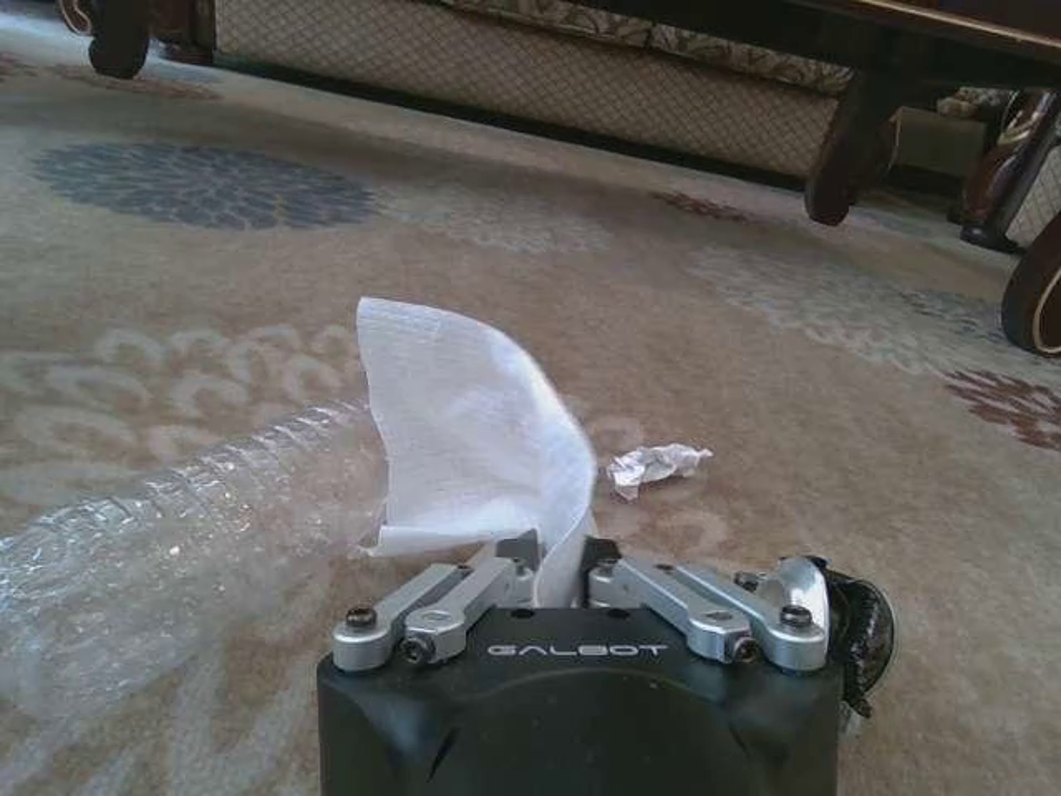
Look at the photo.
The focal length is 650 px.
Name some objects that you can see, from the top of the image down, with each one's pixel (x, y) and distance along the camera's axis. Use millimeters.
- beige patterned sofa: [551, 62]; 1658 mm
- crumpled white paper: [644, 465]; 368 mm
- clear plastic bottle: [100, 599]; 238 mm

